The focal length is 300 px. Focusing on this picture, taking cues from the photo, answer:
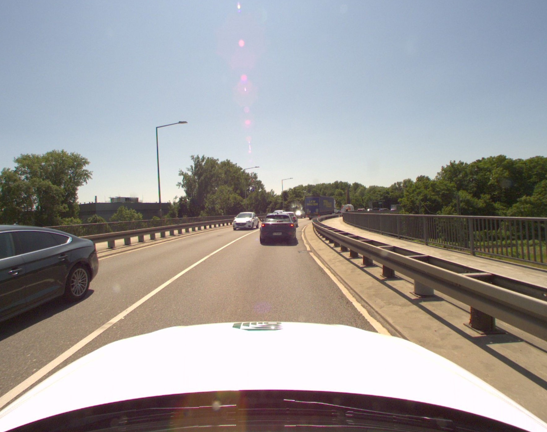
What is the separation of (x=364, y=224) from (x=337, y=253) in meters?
9.57

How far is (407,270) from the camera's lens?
15.0ft

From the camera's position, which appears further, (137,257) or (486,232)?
(137,257)

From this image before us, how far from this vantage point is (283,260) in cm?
914

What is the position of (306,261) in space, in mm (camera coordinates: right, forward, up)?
(927, 8895, -1327)

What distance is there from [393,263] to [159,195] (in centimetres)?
2181

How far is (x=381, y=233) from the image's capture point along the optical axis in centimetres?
1503

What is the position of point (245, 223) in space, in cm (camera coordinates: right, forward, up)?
(-245, 2501, -57)

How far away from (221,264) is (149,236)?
11618mm

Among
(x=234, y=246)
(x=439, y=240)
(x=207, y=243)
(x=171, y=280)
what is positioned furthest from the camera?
(x=207, y=243)

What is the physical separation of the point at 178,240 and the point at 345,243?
10829mm

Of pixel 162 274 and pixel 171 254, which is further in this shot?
pixel 171 254

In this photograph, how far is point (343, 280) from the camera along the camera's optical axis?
20.7ft

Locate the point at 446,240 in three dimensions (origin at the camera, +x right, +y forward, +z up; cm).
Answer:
(495, 902, -67)

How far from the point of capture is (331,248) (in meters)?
10.8

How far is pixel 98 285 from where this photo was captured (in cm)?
567

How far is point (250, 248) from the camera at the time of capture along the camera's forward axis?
12231 mm

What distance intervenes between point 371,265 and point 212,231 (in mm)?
17882

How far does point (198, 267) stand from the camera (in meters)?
8.10

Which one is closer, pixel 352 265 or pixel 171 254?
pixel 352 265

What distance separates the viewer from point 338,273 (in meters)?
6.98

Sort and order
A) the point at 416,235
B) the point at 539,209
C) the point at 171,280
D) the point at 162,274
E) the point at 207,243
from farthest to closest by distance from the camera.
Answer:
the point at 539,209 > the point at 207,243 > the point at 416,235 > the point at 162,274 > the point at 171,280

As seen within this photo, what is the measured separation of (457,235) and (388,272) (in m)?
3.58
